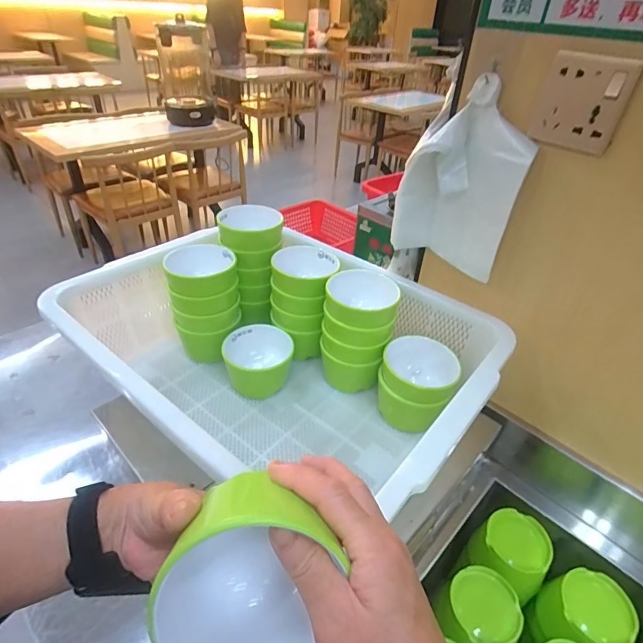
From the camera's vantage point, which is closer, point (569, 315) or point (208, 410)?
point (569, 315)

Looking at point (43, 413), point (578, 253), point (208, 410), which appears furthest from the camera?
point (43, 413)

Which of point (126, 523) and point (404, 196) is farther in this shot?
point (404, 196)

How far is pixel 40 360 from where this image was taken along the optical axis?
819 millimetres

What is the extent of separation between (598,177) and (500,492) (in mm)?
485

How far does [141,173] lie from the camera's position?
8.601 ft

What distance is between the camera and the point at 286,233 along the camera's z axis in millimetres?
753

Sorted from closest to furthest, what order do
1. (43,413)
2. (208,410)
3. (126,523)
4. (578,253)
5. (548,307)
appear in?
(126,523), (578,253), (548,307), (208,410), (43,413)

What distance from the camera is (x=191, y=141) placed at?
2331 millimetres

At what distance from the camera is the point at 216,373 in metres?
0.70

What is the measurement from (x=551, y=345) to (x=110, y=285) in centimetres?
65.1

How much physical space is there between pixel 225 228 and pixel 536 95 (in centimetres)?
46.2

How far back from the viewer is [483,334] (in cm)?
60.0

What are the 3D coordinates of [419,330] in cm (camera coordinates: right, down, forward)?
(15.4, 1.4, 66.4)

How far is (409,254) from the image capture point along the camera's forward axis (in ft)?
2.22

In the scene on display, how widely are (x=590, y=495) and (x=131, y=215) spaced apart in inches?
91.59

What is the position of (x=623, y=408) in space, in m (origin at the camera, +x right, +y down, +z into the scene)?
(0.394, 0.113, 0.553)

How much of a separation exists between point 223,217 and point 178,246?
8.9 cm

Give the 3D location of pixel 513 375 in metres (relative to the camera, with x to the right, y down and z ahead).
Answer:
(0.293, 0.082, 0.647)

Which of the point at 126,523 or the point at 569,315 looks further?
the point at 569,315

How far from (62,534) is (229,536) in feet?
0.43

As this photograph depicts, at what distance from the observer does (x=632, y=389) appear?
21.07 inches

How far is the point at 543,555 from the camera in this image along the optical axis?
599 millimetres
